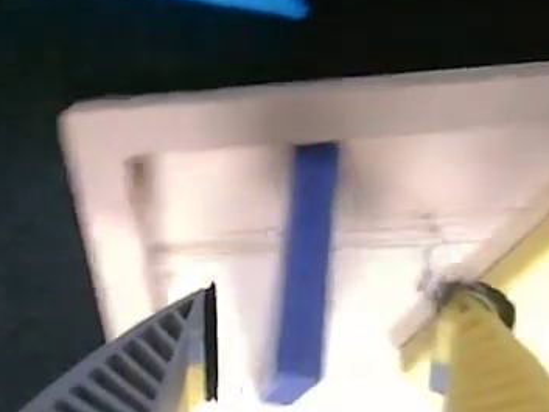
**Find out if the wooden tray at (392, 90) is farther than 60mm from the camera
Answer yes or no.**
Yes

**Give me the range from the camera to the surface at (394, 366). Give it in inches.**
Looks like 6.1in.

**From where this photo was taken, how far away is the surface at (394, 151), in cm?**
It's 13.2cm away.

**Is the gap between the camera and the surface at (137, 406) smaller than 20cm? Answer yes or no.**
Yes

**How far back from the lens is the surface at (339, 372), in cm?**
Roughly 15.5cm.

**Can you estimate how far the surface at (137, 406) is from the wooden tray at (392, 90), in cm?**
6.6cm or so.

